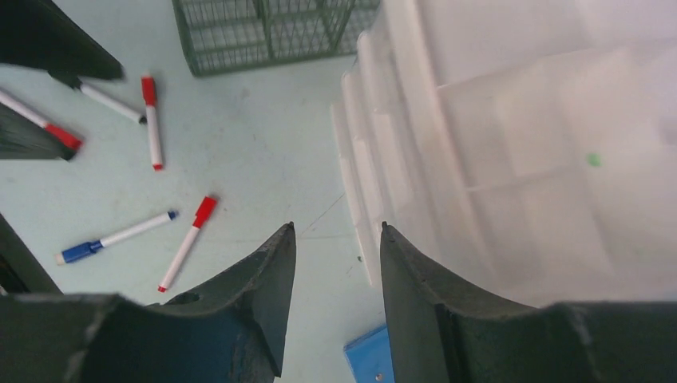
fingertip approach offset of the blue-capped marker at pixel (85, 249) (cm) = 8
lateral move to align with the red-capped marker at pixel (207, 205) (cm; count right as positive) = -14
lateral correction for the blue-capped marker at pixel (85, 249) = left
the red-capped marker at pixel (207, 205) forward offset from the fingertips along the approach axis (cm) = 14
